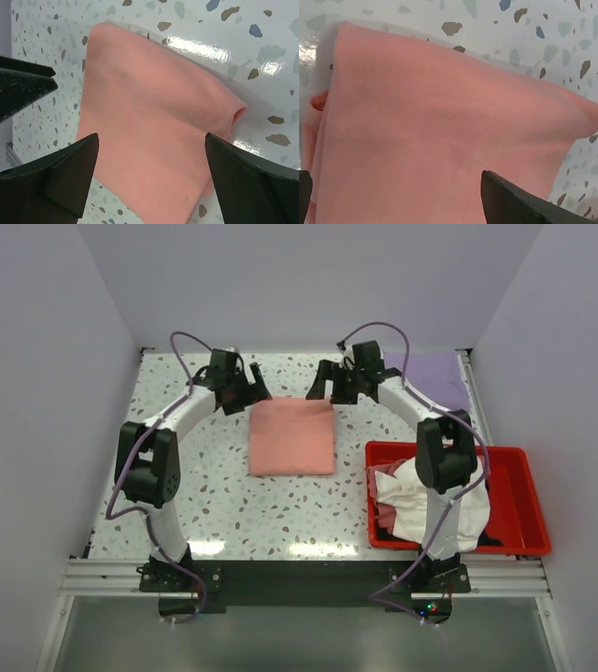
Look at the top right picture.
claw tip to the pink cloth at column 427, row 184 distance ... 10.3 cm
